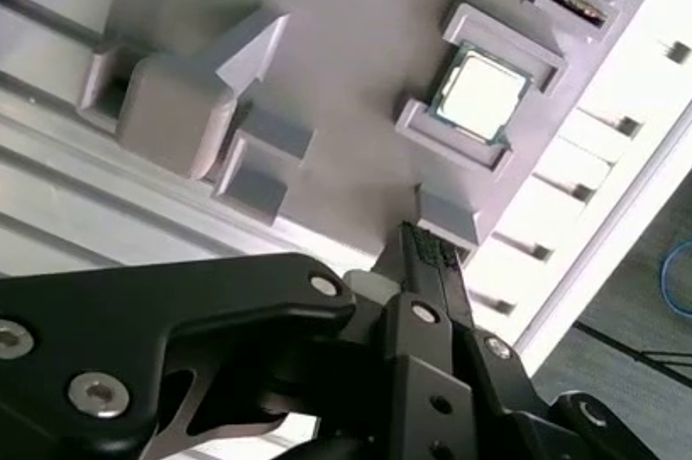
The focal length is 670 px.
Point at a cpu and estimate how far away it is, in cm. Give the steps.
Location: (483, 97)
Opposite edges: (445, 76), (512, 112)
Apparent size = sqrt((512 - 445)**2 + (112 - 76)**2) = 76 px
Real size ~ 3.6 cm
Distance from the camera = focal length * real size / apparent size = 670 * 3.6 / 76 = 31.7 cm
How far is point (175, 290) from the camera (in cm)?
9.5
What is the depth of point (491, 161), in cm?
33.1
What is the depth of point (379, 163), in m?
0.345
